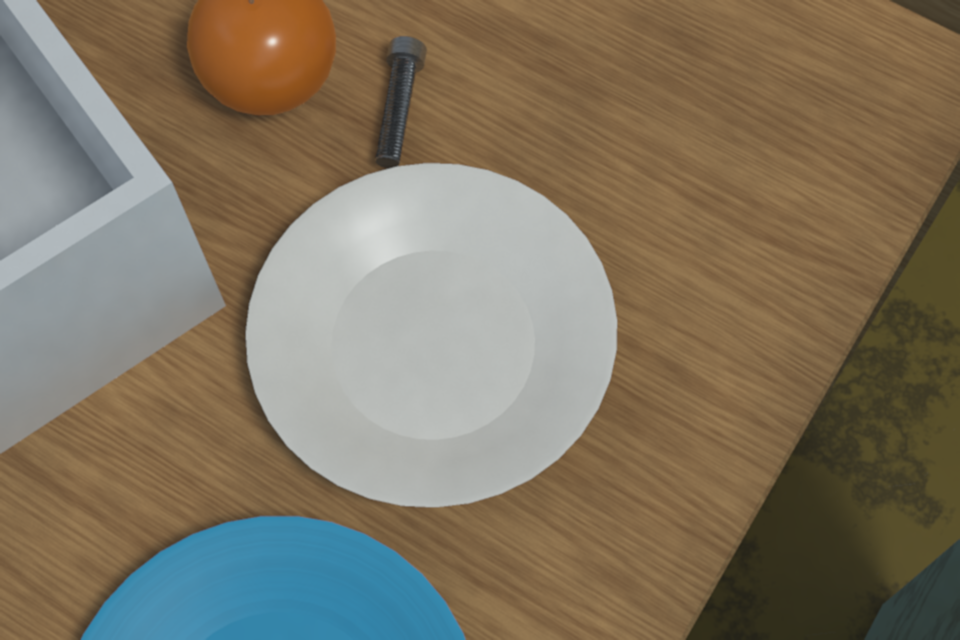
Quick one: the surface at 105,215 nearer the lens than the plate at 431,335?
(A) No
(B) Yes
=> B
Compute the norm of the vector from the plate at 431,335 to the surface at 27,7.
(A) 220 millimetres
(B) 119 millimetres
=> A
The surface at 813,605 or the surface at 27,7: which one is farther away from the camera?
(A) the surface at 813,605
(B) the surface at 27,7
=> A
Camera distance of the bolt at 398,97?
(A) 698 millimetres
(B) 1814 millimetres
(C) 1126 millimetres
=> A
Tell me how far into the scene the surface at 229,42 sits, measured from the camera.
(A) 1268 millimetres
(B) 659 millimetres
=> B
